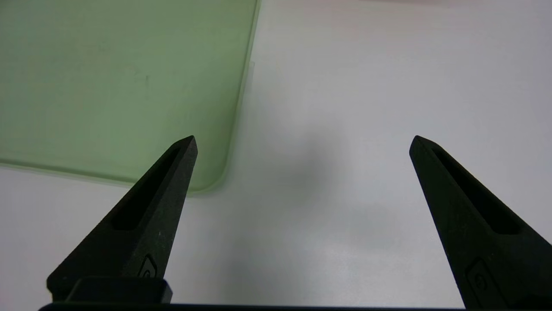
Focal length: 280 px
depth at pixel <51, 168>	27.6cm
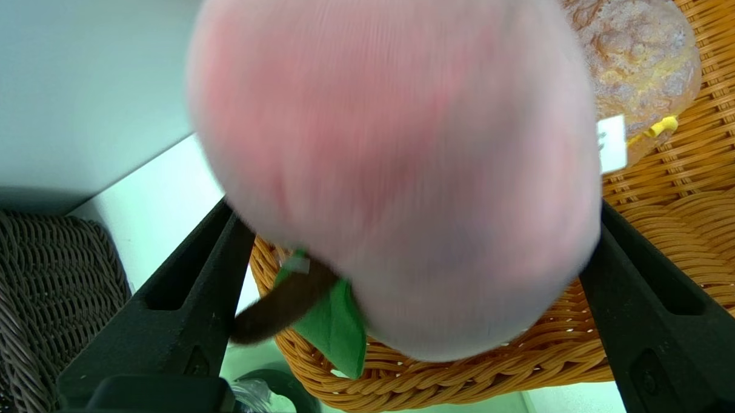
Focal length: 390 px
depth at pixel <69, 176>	32.4cm
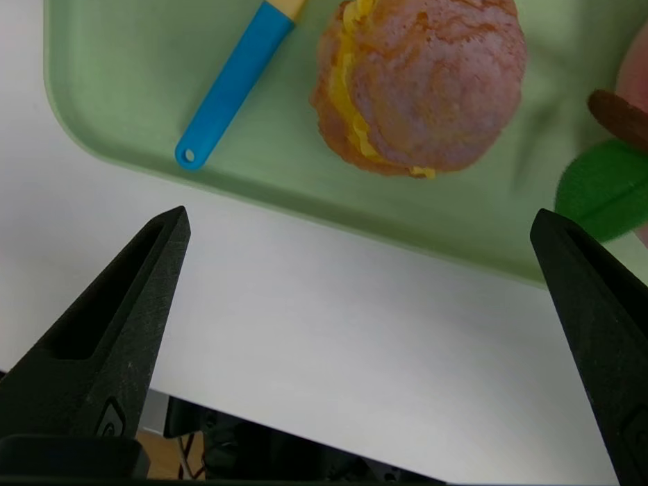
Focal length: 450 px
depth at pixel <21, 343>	28.0cm
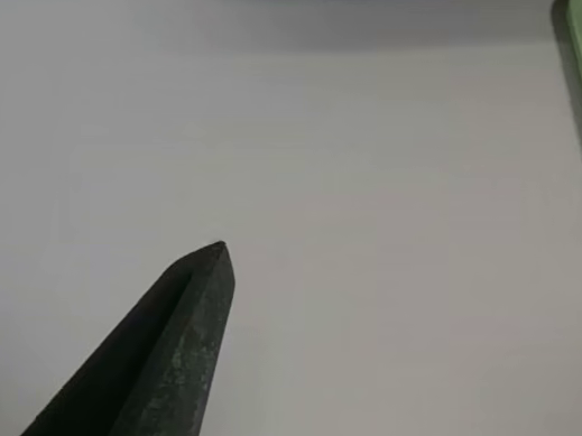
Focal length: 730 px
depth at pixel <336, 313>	38.0cm
